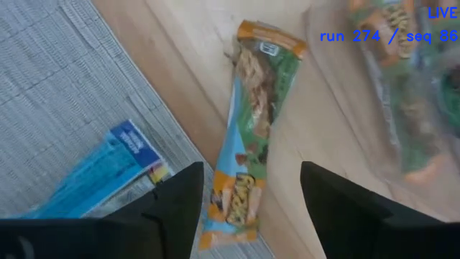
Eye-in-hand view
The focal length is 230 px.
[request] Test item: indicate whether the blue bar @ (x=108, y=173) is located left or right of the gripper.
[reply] left
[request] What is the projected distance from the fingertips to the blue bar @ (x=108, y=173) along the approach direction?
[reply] 1.2 cm
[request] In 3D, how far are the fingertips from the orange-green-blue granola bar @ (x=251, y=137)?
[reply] 3.2 cm
